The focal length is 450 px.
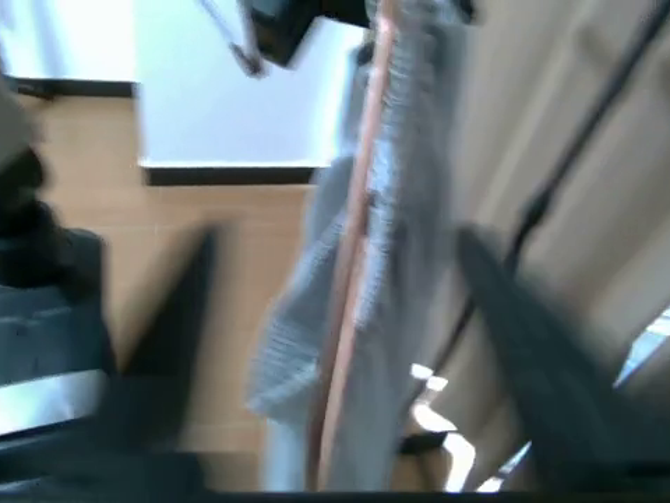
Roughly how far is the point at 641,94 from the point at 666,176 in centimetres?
14.9

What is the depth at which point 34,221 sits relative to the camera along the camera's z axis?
17.83 inches

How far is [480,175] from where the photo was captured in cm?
98.6

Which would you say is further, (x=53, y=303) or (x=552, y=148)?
(x=552, y=148)

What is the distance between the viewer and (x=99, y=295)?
509mm

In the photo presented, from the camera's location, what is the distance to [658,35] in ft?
2.100

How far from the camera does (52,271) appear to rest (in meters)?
0.491

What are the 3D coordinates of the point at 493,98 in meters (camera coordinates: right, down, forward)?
(0.300, -0.291, 0.887)

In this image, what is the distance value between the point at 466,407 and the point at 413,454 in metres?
0.215

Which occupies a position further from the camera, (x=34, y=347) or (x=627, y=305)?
(x=627, y=305)

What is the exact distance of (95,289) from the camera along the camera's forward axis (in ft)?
1.676

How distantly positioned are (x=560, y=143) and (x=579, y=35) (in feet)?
0.554

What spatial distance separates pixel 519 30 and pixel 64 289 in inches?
31.91

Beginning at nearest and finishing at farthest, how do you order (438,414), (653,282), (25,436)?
(25,436)
(653,282)
(438,414)

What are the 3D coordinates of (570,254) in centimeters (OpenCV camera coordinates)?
(40.0, 0.6, 80.1)

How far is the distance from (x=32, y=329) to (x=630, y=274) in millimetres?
759

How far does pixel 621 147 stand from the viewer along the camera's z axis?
2.329 feet

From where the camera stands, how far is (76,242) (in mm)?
543

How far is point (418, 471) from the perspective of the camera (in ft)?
3.917

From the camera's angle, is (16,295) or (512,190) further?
(512,190)

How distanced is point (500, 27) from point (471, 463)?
3.130 ft

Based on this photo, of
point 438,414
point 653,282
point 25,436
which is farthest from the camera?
point 438,414

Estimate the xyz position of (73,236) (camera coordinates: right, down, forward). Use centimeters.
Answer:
(-32.5, -1.8, 54.7)
